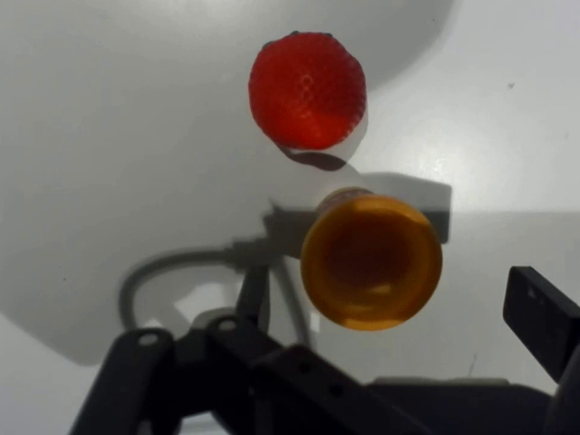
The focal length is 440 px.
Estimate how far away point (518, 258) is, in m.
0.218
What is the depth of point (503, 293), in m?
0.223
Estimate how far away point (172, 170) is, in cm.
20.3
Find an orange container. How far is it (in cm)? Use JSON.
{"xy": [372, 260], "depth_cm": 16.9}
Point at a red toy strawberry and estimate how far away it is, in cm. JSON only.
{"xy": [307, 79], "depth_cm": 15.1}
